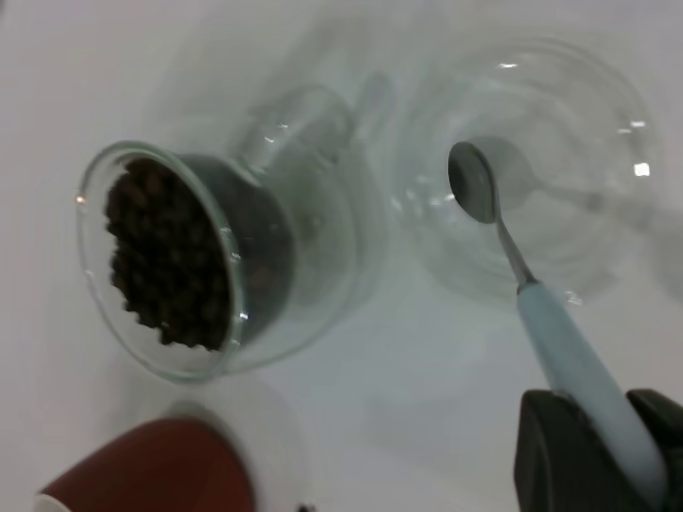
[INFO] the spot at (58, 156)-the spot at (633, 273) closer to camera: spot at (633, 273)
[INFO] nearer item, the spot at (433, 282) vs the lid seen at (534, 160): lid seen at (534, 160)
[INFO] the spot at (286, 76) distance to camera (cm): 27.6
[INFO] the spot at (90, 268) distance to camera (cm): 40.0
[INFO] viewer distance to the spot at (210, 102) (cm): 30.6
